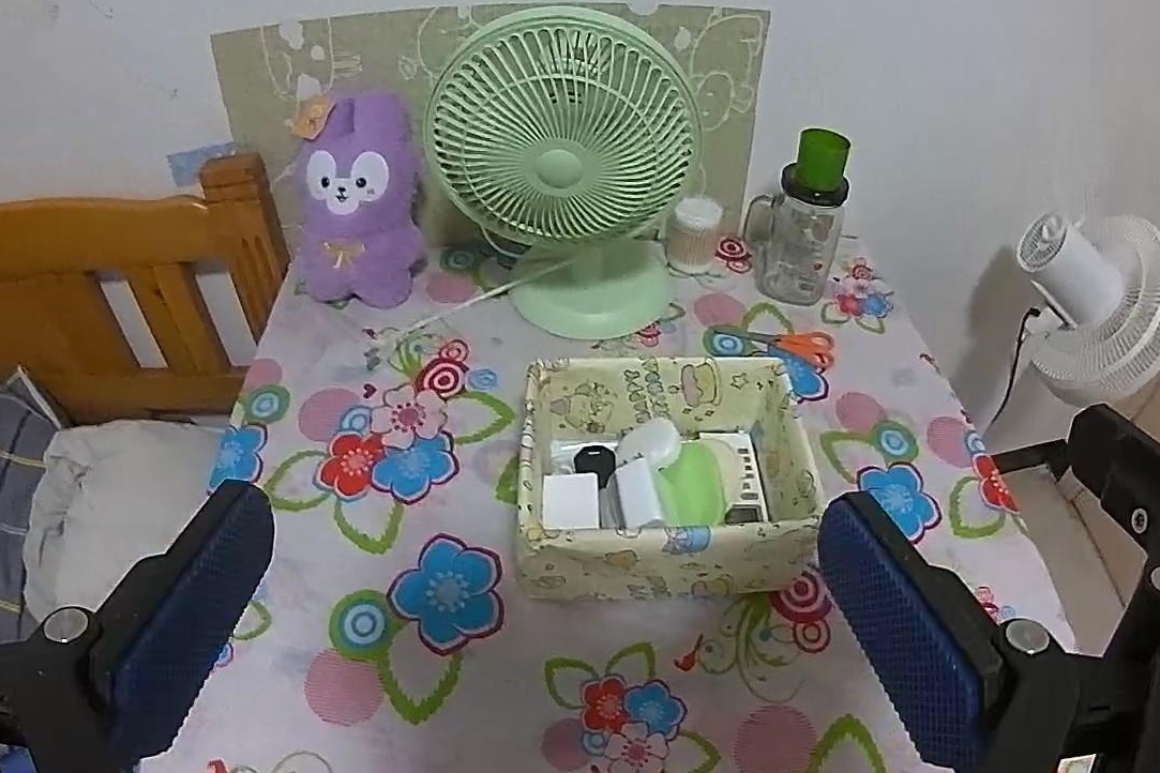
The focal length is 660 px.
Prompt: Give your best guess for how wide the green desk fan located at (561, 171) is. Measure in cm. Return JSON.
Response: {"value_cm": 21.4}

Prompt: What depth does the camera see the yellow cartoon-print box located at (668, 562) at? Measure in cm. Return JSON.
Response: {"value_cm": 38.9}

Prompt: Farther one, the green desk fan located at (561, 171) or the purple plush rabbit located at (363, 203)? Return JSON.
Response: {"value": "purple plush rabbit"}

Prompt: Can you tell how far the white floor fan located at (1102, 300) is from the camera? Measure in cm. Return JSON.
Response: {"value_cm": 65.5}

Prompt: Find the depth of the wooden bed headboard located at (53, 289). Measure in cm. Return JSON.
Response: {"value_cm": 74.8}

